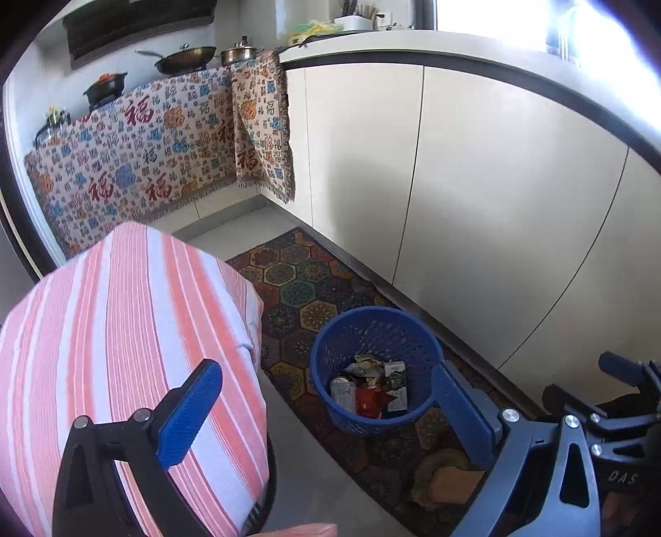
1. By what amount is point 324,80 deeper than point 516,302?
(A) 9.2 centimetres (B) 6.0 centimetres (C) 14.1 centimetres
A
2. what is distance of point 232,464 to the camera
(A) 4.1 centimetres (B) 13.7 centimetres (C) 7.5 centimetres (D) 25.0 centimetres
B
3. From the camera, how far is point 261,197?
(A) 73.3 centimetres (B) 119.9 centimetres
B
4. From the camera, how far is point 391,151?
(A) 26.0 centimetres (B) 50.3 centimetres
B
